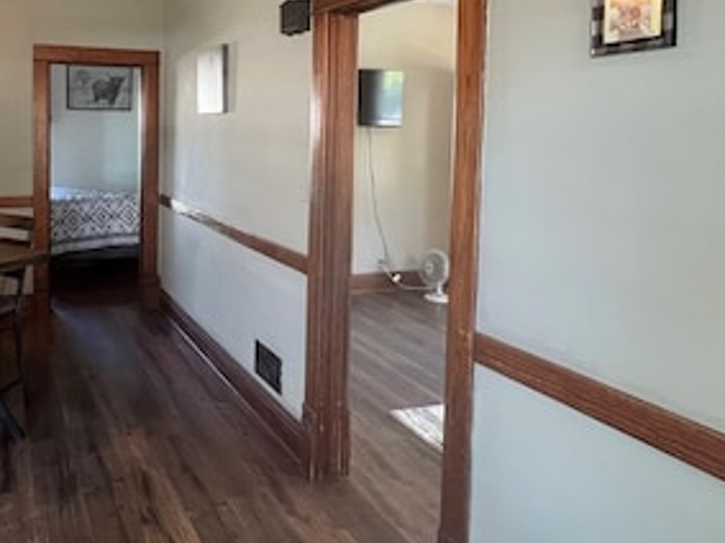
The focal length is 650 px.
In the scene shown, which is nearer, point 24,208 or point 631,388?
point 631,388

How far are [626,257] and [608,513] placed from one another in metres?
0.57

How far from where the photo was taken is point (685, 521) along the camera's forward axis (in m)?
1.53

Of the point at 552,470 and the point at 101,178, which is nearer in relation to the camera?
the point at 552,470

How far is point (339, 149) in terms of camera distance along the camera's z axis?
2.59 metres

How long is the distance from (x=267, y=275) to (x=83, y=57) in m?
2.59

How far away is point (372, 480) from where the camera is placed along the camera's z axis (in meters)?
2.94

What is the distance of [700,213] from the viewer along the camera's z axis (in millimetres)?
1385

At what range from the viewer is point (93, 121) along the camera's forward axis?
7.18 meters

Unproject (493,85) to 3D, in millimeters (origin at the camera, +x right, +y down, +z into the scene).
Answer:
(321, -507, 1798)

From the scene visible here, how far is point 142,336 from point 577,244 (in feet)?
11.2

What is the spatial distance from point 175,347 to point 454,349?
2.64 meters

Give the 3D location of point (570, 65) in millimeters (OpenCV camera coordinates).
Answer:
(448, -488, 1592)

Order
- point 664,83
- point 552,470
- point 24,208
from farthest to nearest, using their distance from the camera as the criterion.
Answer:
1. point 24,208
2. point 552,470
3. point 664,83

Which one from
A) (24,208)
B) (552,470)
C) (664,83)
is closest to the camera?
(664,83)

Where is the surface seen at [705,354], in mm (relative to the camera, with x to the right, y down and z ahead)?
(591, 128, 1430)

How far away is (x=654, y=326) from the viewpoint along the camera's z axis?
1.51m

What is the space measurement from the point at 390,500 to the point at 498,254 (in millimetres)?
1352

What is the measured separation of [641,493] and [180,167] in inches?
139

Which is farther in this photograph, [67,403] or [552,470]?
[67,403]

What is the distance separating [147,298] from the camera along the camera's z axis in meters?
5.00

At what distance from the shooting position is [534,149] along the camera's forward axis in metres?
1.71

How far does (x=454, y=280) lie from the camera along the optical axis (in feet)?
6.67
